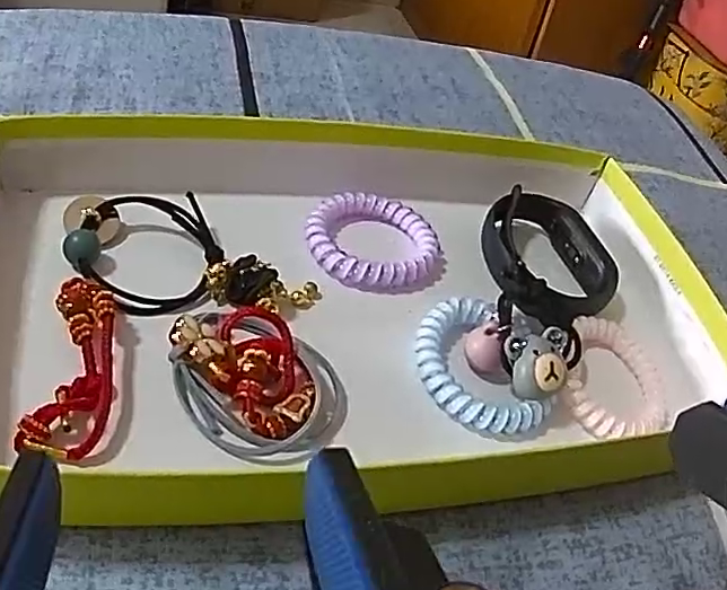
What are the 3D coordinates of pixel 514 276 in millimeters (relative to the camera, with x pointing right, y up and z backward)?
(58, 7, -262)

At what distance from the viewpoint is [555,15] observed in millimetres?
1073

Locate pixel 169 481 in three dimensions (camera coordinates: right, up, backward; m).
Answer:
(-0.043, -0.043, -0.149)

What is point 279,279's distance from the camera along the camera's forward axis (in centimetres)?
24.5

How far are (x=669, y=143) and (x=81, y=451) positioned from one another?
404 mm

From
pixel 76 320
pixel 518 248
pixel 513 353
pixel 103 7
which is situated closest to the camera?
pixel 76 320

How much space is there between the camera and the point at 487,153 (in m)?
0.299

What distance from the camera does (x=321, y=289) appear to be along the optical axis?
24.7 cm

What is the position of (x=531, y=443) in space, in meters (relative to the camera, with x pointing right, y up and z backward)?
(0.057, -0.048, -0.223)

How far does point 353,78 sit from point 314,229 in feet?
0.471

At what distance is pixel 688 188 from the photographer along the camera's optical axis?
0.387 metres

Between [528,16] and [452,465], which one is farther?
[528,16]

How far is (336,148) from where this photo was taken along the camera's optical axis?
27.7 centimetres

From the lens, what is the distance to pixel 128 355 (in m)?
0.204

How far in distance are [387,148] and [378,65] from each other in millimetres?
119

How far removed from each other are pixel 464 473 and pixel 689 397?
0.445 feet

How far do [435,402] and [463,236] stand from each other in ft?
0.297

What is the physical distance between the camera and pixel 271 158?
0.887 ft

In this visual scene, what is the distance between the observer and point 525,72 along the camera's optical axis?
0.434 meters

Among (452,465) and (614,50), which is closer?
(452,465)

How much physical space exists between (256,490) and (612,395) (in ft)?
0.485

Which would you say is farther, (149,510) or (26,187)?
(26,187)

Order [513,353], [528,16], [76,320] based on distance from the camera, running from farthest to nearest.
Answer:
[528,16]
[513,353]
[76,320]
